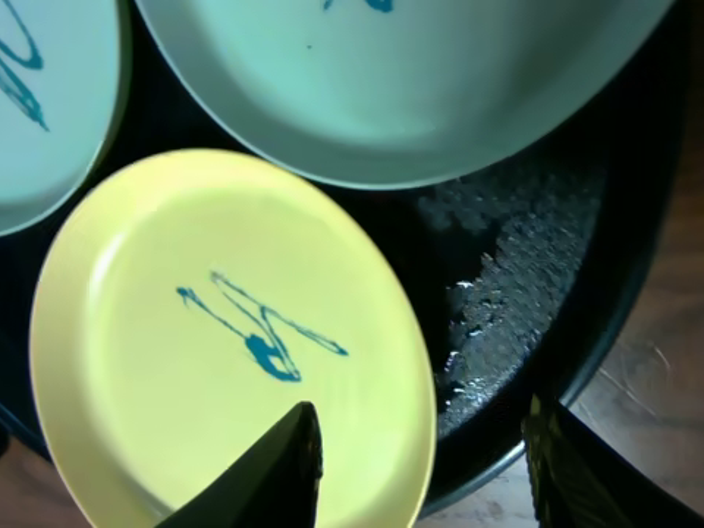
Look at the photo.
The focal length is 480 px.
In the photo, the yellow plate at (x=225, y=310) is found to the left of the gripper.
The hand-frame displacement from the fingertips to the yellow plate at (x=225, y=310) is 7.6 cm to the left, 2.7 cm down and 9.6 cm forward.
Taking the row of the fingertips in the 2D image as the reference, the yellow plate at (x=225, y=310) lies above it.
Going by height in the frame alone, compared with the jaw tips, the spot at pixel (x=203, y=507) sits lower.
